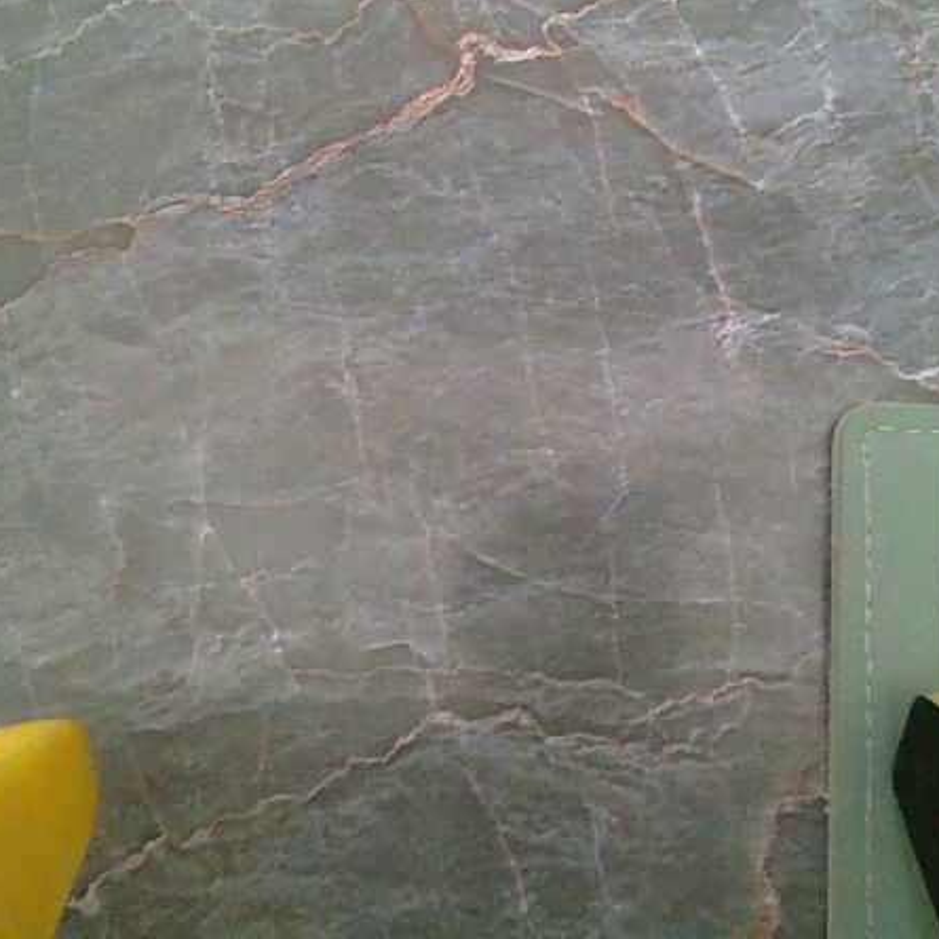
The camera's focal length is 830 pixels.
1. Which way must you shift to be aligned with the green cover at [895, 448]: left or right?
My answer: right.
2. From this vantage point, how far off is the green cover?
About 4.1 inches.
3. vertical offset, wrist-cam image, gripper line to the green cover
Just 1.0 inches up.
